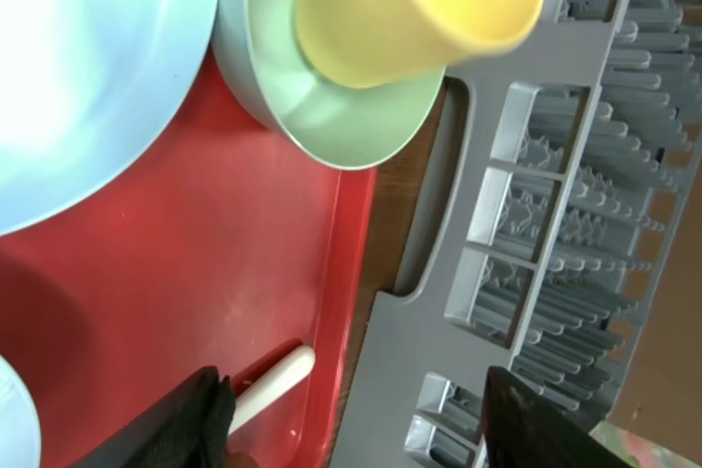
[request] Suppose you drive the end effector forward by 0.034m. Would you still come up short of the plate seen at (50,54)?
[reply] yes
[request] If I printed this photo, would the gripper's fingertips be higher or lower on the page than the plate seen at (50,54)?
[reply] lower
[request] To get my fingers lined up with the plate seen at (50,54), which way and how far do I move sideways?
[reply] left: 0.097m
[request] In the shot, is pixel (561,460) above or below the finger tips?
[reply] below
